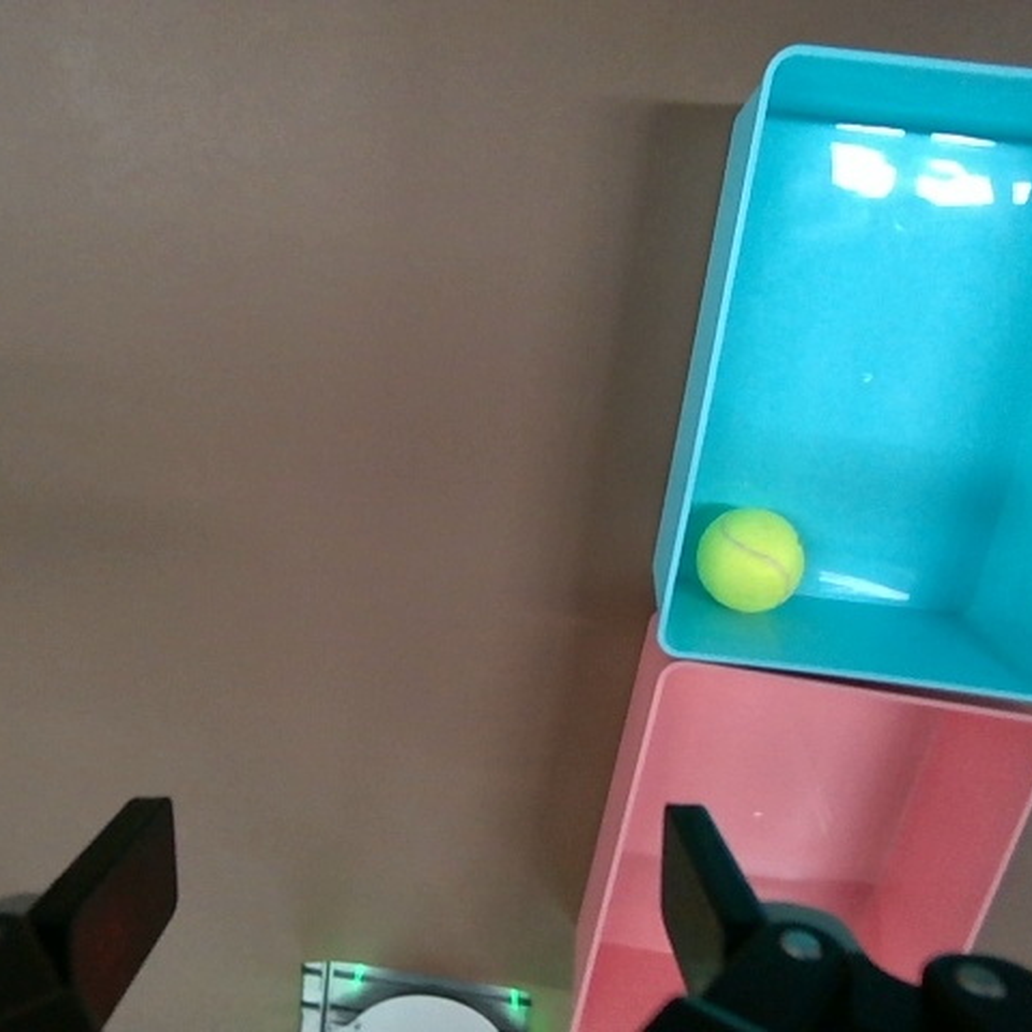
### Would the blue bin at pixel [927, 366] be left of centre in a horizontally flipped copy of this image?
yes

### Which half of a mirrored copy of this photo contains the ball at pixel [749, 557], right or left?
left

